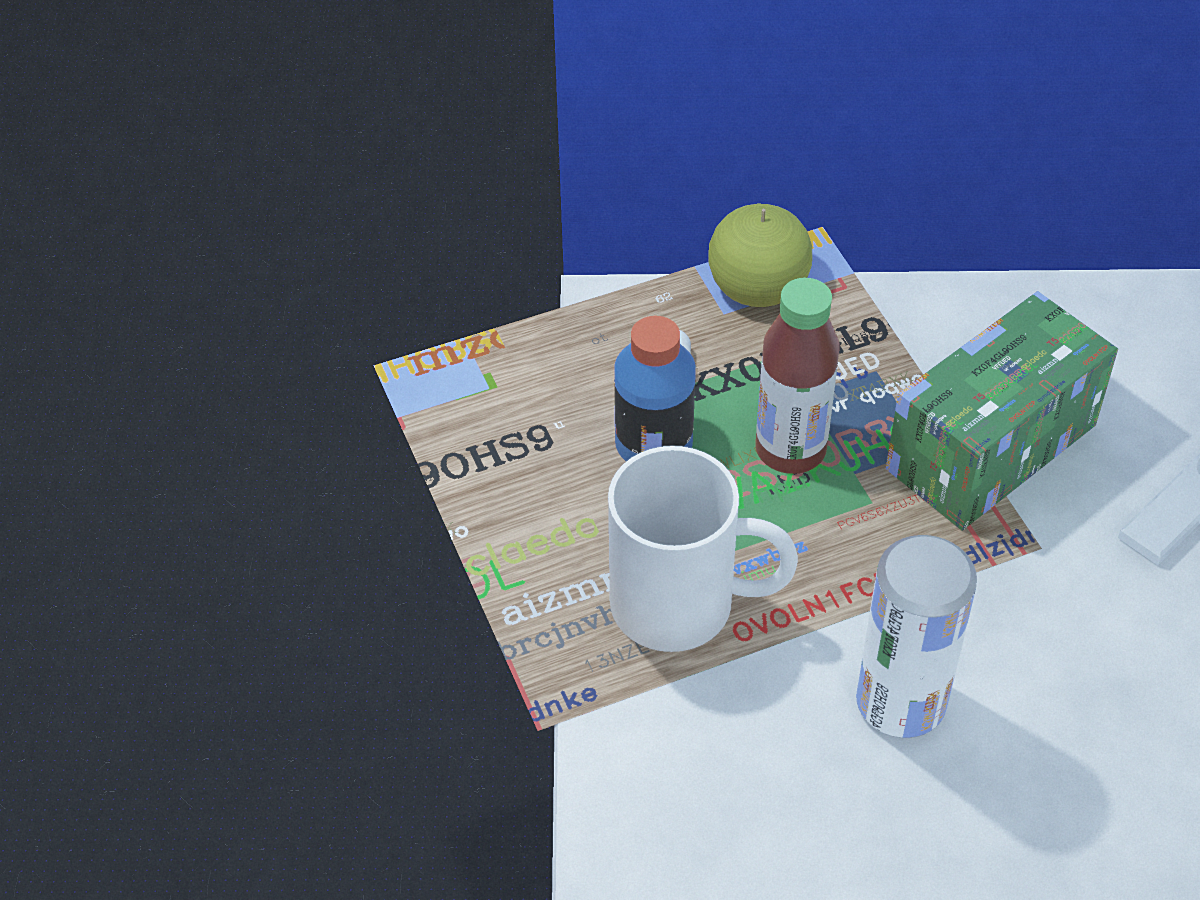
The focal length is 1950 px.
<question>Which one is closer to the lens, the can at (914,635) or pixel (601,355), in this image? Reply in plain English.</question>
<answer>When the can at (914,635) and pixel (601,355) are compared by distance to the camera, the closer is the can at (914,635).</answer>
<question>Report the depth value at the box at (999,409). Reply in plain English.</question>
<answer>From the viewpoint of this photo, the box at (999,409) is 118.3 cm away.</answer>
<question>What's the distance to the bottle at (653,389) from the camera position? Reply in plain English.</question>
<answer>In camera coordinates, the bottle at (653,389) has a depth of 119.6 cm.</answer>
